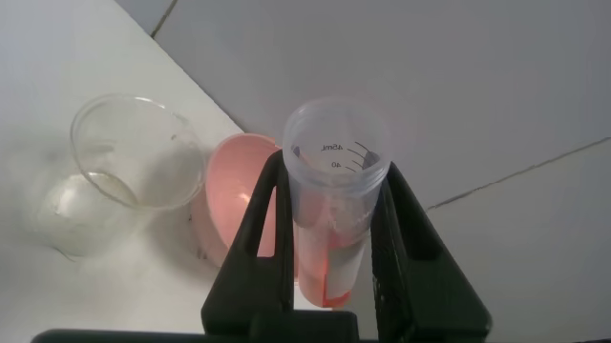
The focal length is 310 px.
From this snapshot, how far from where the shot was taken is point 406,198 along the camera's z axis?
9.5cm

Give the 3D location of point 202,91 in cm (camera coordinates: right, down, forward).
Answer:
(-13.0, -10.8, 40.2)

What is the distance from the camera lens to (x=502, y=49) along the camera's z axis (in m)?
0.297

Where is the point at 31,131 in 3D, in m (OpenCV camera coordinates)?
(-0.213, -0.034, 0.241)

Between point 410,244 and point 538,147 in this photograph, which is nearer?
point 410,244

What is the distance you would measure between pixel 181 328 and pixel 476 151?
361mm

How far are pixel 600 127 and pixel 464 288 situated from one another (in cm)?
37.5

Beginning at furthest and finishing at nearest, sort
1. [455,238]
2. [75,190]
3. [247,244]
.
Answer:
[455,238] > [75,190] > [247,244]

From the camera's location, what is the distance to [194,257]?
11.45 inches

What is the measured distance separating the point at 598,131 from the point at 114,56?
1.690ft

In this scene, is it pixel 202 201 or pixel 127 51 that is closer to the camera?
pixel 202 201

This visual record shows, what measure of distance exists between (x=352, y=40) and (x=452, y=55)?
4.00 inches

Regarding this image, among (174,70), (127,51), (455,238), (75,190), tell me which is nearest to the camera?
(75,190)

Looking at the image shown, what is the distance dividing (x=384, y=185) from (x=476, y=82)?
285mm

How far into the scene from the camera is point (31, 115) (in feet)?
0.807

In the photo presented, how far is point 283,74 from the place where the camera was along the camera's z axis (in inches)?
14.30

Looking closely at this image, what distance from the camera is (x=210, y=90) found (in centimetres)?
39.6

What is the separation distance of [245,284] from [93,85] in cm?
31.2

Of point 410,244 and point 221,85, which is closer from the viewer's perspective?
point 410,244

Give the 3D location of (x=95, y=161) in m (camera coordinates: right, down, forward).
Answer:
(-0.177, -0.012, 0.263)

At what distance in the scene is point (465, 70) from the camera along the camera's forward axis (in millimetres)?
317

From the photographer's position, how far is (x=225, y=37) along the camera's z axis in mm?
352

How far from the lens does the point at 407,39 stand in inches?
12.29
